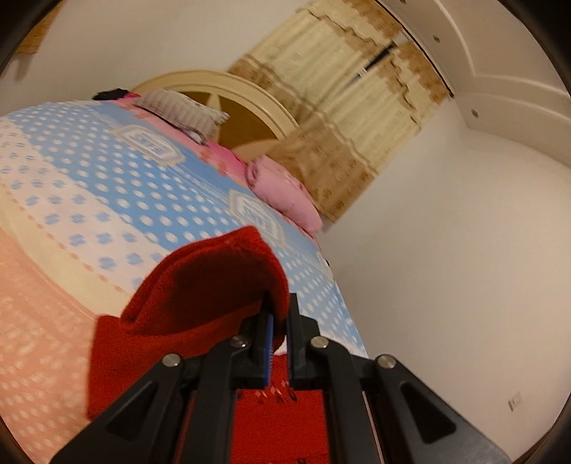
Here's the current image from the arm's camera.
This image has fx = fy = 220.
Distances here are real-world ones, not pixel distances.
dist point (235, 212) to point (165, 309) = 72.2 centimetres
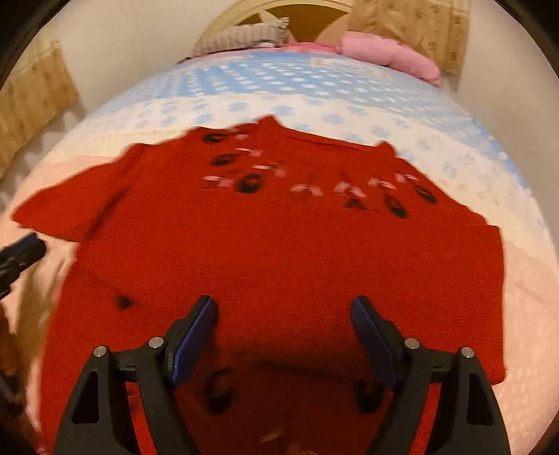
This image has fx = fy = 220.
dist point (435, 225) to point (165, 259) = 22.3 centimetres
